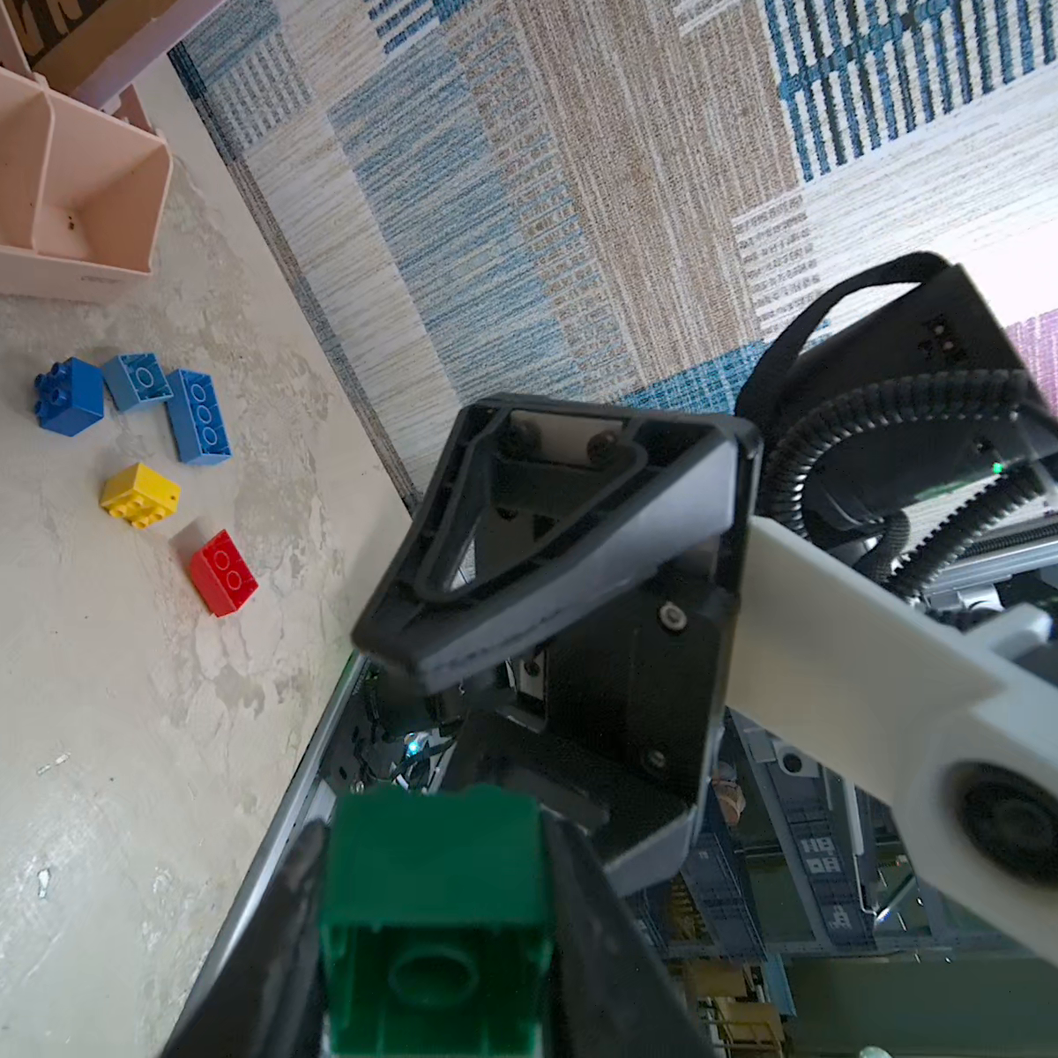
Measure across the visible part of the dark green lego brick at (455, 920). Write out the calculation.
Actual size ≈ 2.7 cm
Edge pixels: (320, 920), (552, 920)
Size in pixels = 552 − 320 = 232 px
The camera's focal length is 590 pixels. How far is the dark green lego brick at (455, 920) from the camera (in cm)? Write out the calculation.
Depth = focal length × actual size ÷ size in pixels = 590 × 2.7 ÷ 232 = 6.9 cm
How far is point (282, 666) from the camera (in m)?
0.463
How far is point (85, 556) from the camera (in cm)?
34.7
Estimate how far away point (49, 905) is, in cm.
27.9
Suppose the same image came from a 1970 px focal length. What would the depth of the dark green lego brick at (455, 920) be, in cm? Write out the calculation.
Depth = focal length × actual size ÷ size in pixels = 1970 × 2.7 ÷ 232 = 22.9 cm
